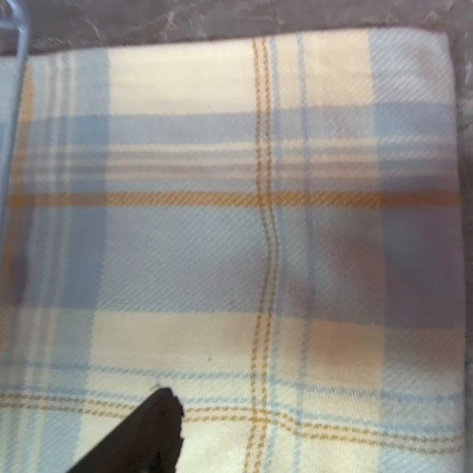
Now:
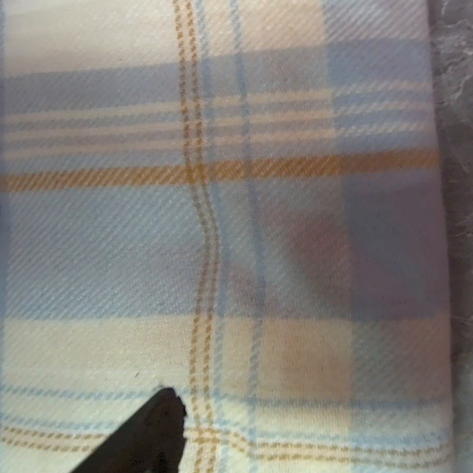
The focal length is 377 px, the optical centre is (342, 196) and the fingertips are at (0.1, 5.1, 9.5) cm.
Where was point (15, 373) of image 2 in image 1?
[105, 354]
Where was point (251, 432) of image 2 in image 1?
[298, 413]
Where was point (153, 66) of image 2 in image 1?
[235, 114]
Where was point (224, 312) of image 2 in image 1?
[281, 312]
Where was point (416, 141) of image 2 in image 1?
[442, 184]
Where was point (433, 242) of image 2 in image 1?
[453, 266]
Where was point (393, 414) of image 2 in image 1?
[416, 406]
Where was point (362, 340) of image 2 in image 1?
[393, 343]
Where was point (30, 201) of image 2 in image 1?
[127, 214]
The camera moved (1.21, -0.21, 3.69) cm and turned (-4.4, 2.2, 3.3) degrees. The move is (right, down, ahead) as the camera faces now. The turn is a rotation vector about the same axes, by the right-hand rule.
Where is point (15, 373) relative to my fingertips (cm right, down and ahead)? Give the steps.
In image 1: (105, 354)
Lens distortion: small
With the camera's turn undone = (105, 354) rotated by (4.4, -2.2, -3.3) degrees = (101, 338)
Parallax in x = 101 - 15 = 86 px
Pixels from centre = 101 - 342 = -241 px
Depth = (focal length * move right - pixels from centre * move ahead) / parallax = (377 * 1.21 - (-241) * 3.69) / 86 = (456.17 - (-889.29)) / 86 = 1345.46 / 86 = 15.6 cm
Right of the camera: about -13.6 cm
Down from the camera: about 6.9 cm
Offset = (right, down, depth) - fingertips = (-13.6, 6.9, 15.6) - (0.1, 5.1, 9.5) = (-13.7, 1.8, 6.1) cm
Between the fingers? no
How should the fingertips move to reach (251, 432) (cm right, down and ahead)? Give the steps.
In image 1: (298, 413)
Lens distortion: small
With the camera's turn undone = (298, 413) rotated by (4.4, -2.2, -3.3) degrees = (297, 379)
Parallax in y = 379 - 432 = -53 px
Pixels from centre = 379 - 196 = 183 px
Depth = (focal length * move down - pixels from centre * move ahead) / parallax = (377 * (-0.21) - 183 * 3.69) / (-53) = (-79.17 - 675.27) / (-53) = -754.44 / (-53) = 14.2 cm
Right of the camera: about -3.4 cm
Down from the camera: about 8.3 cm
Offset = (right, down, depth) - fingertips = (-3.4, 8.3, 14.2) - (0.1, 5.1, 9.5) = (-3.5, 3.2, 4.7) cm
Between the fingers? no
